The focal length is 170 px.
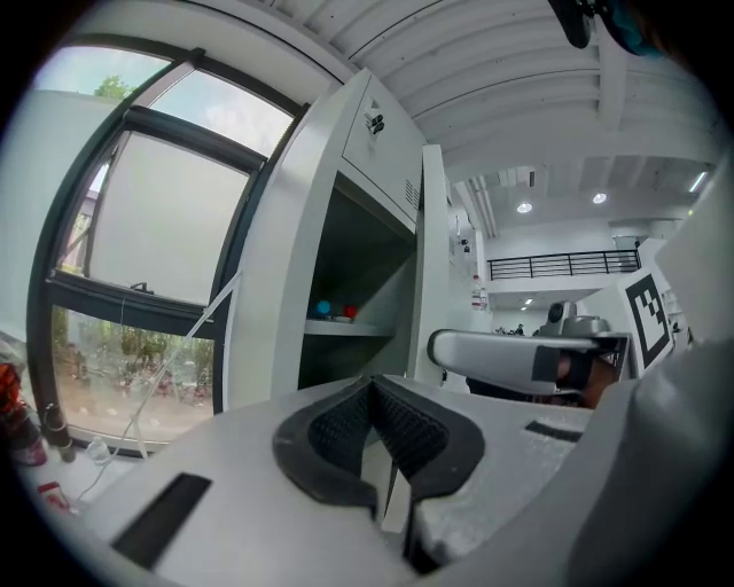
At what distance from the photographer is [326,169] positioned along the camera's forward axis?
0.198 metres

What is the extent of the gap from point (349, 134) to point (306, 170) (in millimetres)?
108

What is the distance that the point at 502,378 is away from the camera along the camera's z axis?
0.251 feet

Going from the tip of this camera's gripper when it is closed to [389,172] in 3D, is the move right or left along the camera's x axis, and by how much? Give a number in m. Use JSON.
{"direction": "right", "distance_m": 0.034}

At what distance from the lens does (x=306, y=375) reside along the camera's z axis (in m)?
0.602

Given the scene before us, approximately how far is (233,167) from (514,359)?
119.5cm

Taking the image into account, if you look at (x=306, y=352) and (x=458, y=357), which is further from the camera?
(x=306, y=352)

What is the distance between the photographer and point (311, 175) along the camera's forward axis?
18.9cm

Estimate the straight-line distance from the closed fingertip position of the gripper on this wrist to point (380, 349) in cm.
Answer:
32.7

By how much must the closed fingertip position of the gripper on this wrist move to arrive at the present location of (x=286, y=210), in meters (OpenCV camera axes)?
(-0.124, -0.168, 0.107)

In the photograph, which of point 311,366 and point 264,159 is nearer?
point 311,366

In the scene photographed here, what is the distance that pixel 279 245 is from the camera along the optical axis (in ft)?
0.650

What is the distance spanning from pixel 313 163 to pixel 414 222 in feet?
0.822

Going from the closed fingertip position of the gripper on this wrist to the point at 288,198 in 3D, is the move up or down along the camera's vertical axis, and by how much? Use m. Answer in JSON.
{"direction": "up", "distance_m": 0.191}

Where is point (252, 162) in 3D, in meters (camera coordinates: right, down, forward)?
(-0.598, -0.670, 0.671)

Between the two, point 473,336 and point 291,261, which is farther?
point 291,261

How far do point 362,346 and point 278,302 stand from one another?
34.0 cm

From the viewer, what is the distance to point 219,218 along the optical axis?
649mm

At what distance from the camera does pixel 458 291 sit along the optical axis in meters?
0.619

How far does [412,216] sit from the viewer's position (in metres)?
0.365

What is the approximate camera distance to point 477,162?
121.6 cm

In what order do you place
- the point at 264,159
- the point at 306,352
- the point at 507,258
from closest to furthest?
the point at 306,352, the point at 264,159, the point at 507,258

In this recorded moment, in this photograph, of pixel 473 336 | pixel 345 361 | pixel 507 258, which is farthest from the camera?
pixel 507 258

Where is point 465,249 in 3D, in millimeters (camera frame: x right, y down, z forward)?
(402, -177, 660)

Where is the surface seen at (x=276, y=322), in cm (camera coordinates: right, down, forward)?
(-8.9, 3.0, 15.5)

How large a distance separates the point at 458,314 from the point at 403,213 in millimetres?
460

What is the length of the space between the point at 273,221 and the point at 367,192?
0.525 ft
